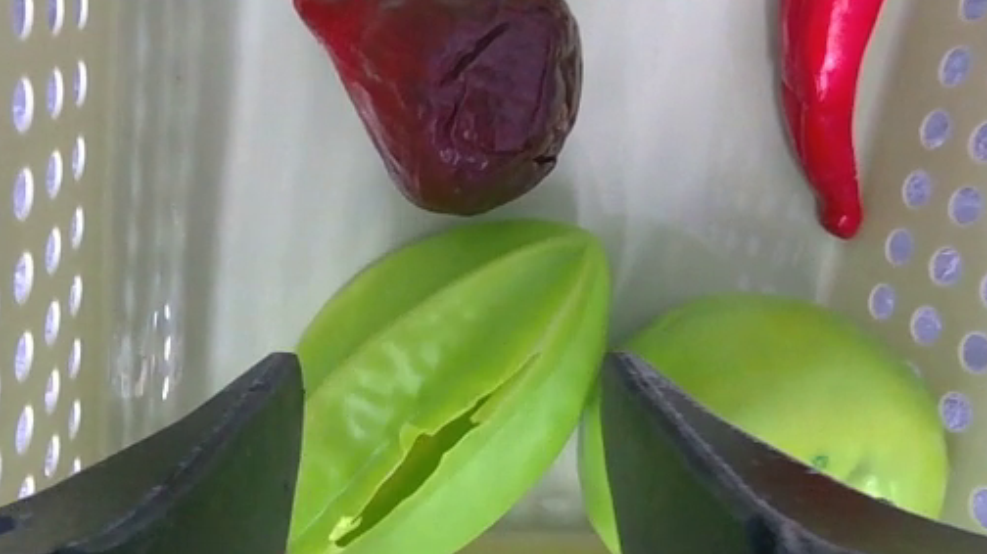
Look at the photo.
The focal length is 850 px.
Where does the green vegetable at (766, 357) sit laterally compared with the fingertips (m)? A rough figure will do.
Something like 0.07 m to the right.
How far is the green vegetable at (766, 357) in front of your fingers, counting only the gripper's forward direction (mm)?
16 mm.
